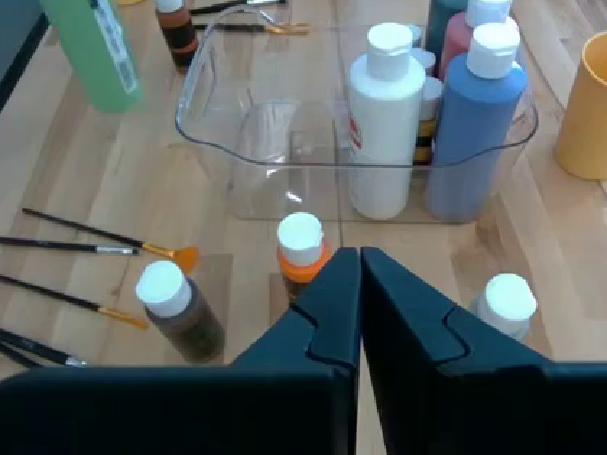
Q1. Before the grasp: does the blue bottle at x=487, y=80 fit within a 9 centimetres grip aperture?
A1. Yes

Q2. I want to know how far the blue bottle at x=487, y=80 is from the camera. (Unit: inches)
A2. 11 inches

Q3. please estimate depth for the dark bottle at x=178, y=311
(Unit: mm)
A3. 267 millimetres

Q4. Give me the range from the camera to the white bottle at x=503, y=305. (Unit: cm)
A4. 24 centimetres

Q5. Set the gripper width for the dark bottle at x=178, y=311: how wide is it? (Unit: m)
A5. 0.03 metres

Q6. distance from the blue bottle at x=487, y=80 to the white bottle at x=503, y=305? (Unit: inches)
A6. 5 inches

